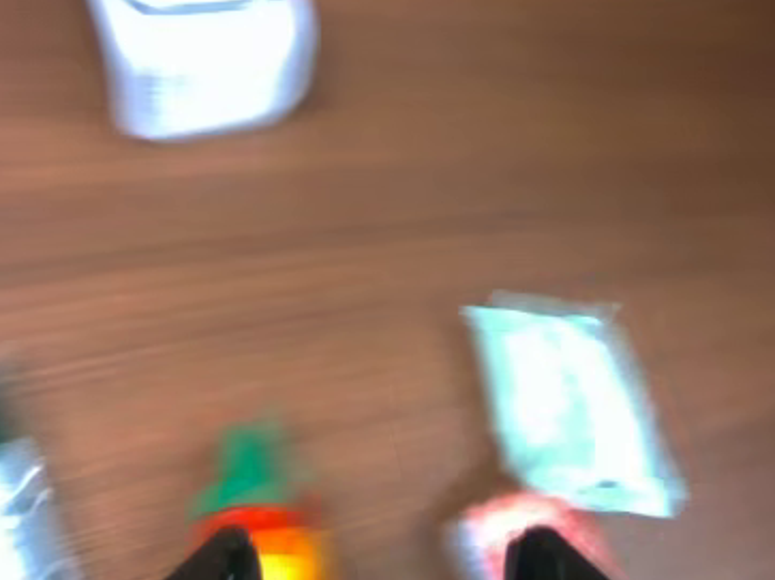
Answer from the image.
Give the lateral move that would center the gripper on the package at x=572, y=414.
9.8 cm right

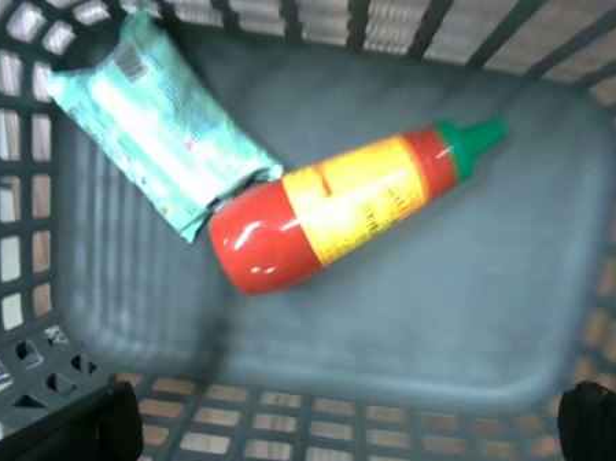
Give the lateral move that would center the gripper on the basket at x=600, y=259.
16.2 cm right

